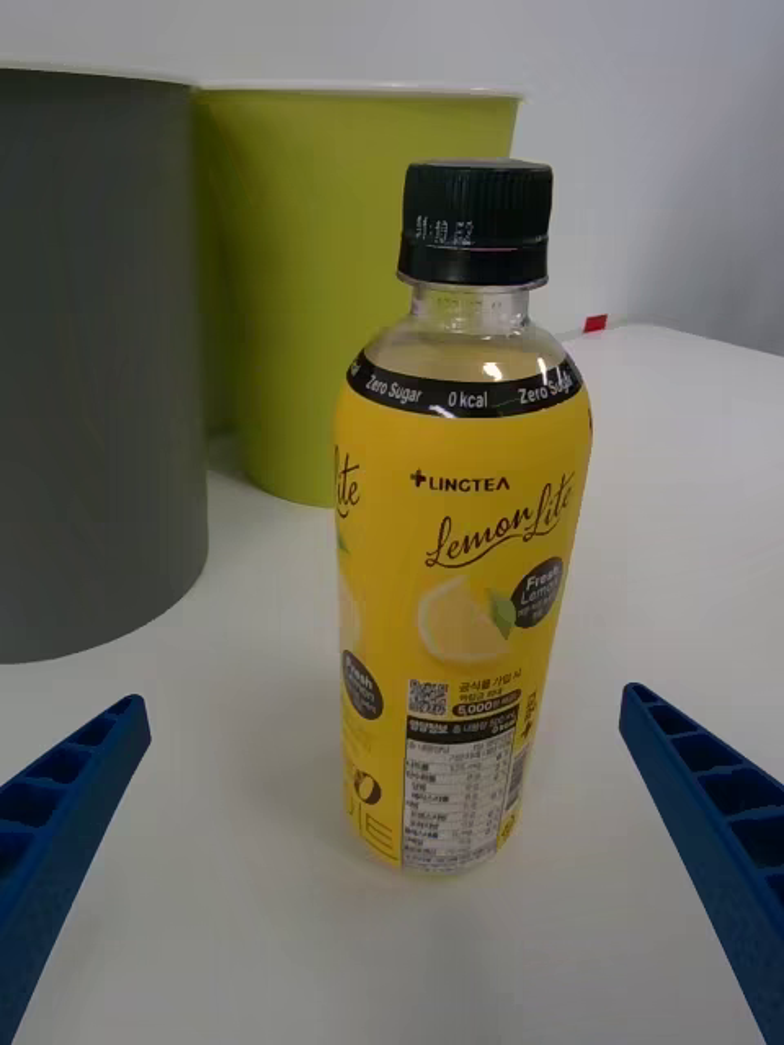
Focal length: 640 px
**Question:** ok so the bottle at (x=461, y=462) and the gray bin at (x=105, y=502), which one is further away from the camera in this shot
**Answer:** gray bin

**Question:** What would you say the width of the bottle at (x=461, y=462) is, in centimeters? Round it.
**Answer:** 6

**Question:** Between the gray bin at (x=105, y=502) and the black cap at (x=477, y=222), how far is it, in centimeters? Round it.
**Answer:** 21

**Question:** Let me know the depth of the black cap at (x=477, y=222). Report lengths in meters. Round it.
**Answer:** 0.12

